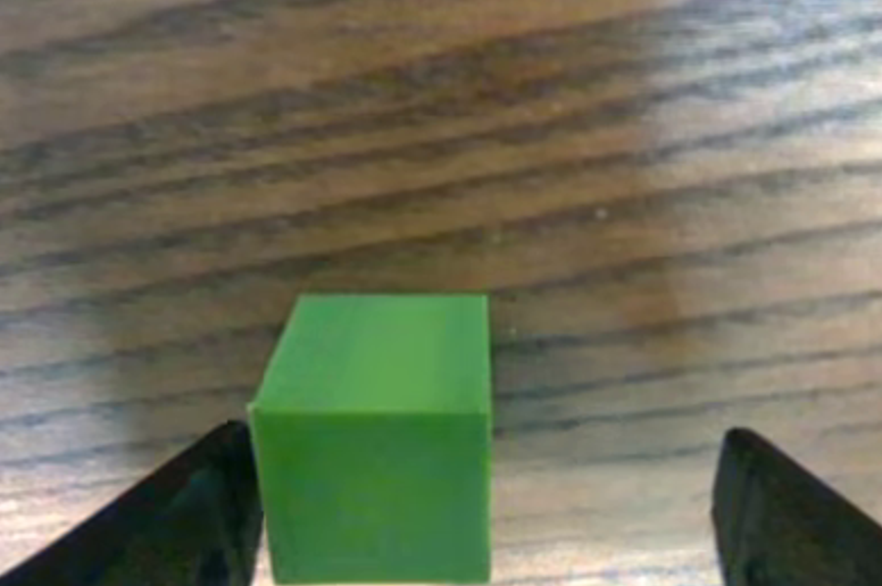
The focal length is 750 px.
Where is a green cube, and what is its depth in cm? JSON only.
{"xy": [373, 439], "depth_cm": 7.8}
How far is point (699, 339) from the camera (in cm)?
10.7
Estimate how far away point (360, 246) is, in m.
0.10
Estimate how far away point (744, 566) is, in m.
0.09
